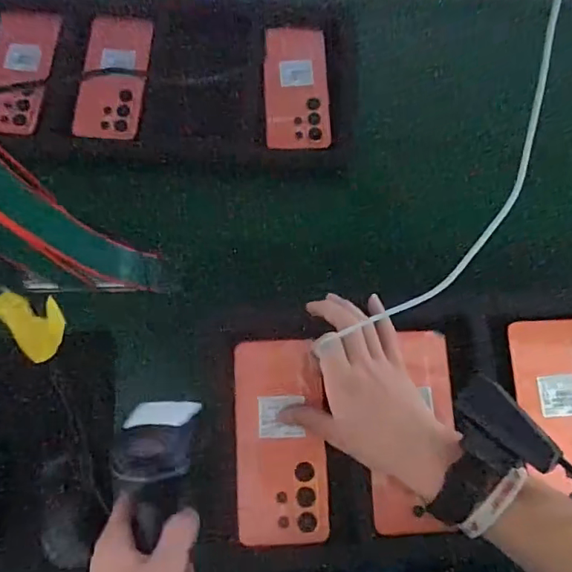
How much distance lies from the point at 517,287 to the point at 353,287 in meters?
0.18

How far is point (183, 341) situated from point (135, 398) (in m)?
0.08

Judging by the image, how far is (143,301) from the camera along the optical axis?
0.58m

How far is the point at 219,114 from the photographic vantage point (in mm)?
637

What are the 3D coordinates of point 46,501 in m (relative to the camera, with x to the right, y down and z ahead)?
(-0.240, 0.216, 0.526)

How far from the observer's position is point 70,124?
630 mm

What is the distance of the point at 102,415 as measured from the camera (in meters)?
0.56

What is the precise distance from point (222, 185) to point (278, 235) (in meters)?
0.09

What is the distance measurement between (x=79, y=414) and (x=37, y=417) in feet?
0.13

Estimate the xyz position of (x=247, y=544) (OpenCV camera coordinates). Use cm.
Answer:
(-3.2, 21.4, 43.4)

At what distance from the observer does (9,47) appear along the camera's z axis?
64.7 centimetres

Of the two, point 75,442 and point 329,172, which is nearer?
point 75,442

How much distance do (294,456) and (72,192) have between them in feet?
1.23

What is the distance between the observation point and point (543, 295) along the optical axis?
1.579 feet

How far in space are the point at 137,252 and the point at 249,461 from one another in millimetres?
258

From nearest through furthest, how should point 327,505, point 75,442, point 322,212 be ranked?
1. point 327,505
2. point 75,442
3. point 322,212

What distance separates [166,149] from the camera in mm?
624

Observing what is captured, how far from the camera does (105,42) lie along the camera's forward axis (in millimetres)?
651

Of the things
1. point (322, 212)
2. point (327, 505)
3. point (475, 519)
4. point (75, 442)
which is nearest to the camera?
point (475, 519)

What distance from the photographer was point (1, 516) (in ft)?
1.69

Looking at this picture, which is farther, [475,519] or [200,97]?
[200,97]

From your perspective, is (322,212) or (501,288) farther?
(322,212)

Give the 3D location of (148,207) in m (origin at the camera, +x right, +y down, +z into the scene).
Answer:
(-0.156, -0.089, 0.596)
